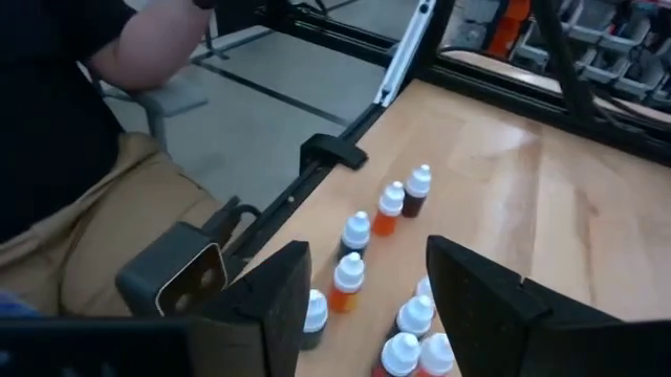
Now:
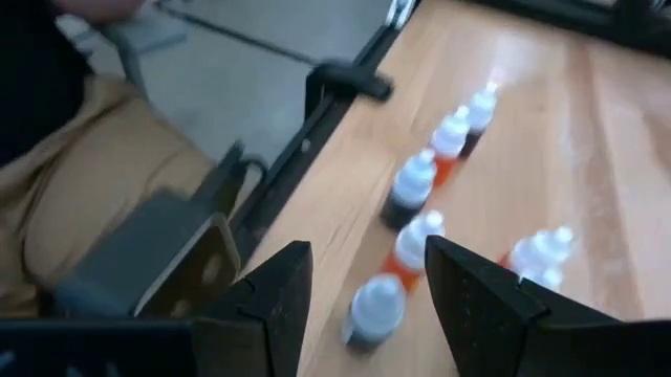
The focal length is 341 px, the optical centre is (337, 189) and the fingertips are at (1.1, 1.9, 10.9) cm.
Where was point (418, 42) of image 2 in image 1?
[397, 122]
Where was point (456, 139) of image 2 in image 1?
[396, 202]
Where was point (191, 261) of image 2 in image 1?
[194, 270]
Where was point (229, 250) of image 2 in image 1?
[220, 268]
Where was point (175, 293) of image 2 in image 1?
[176, 296]
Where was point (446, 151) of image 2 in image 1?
[388, 210]
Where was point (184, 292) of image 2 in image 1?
[183, 295]
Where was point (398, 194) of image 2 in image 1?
[347, 239]
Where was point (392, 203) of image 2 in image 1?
[343, 246]
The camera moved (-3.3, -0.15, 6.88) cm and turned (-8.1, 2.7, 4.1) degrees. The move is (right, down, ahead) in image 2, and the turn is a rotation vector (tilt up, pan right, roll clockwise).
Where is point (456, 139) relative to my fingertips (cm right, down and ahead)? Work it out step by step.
Same point in image 1: (396, 202)
Lens distortion: small
Corrected for the turn = (396, 202) rotated by (8.1, -2.7, -4.1) degrees = (379, 150)
Shift in x = 379 - 456 = -77 px
Pixels from centre = 379 - 337 = 42 px
Depth = (focal length · move right - pixels from centre · move ahead) / shift = (341 · (-3.3) - 42 · 6.88) / (-77) = (-1125.3 - 288.96) / (-77) = -1414.26 / (-77) = 18.4 cm
Right of the camera = (x - centre x) · depth / focal length = (456 - 337) · 18.4 / 341 = 6.4 cm
Down from the camera = (y - centre y) · depth / focal length = (139 - 189) · 18.4 / 341 = -2.7 cm
Offset = (right, down, depth) - fingertips = (6.4, -2.7, 18.4) - (1.1, 1.9, 10.9) = (5.3, -4.6, 7.5) cm
Between the fingers? no
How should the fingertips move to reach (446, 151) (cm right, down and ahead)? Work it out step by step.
Same point in image 1: (388, 210)
Lens distortion: small
Corrected for the turn = (388, 210) rotated by (8.1, -2.7, -4.1) degrees = (371, 159)
Shift in x = 371 - 446 = -75 px
Pixels from centre = 371 - 337 = 34 px
Depth = (focal length · move right - pixels from centre · move ahead) / shift = (341 · (-3.3) - 34 · 6.88) / (-75) = (-1125.3 - 233.92) / (-75) = -1359.22 / (-75) = 18.1 cm
Right of the camera = (x - centre x) · depth / focal length = (446 - 337) · 18.1 / 341 = 5.8 cm
Down from the camera = (y - centre y) · depth / focal length = (151 - 189) · 18.1 / 341 = -2.0 cm
Offset = (right, down, depth) - fingertips = (5.8, -2.0, 18.1) - (1.1, 1.9, 10.9) = (4.7, -3.9, 7.2) cm
Between the fingers? no
